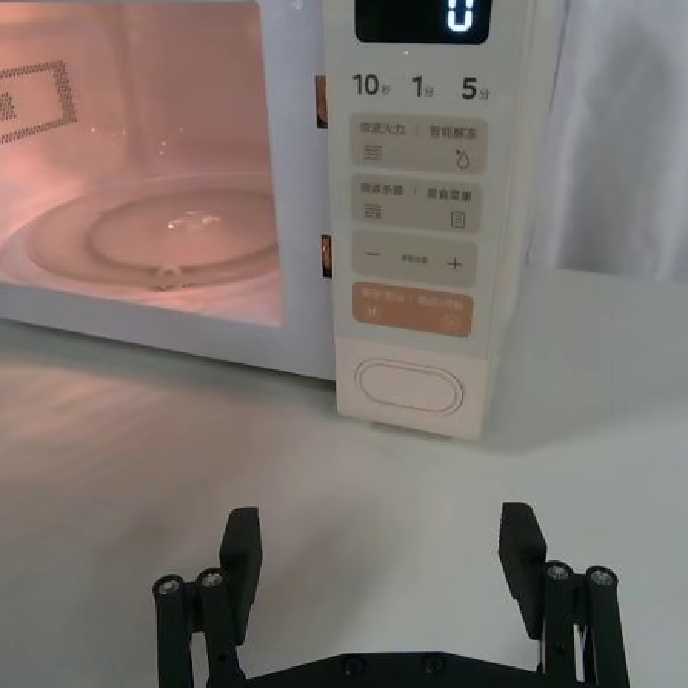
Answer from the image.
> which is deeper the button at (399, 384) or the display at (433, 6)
The button
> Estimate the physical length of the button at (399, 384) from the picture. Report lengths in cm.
Roughly 5.6 cm
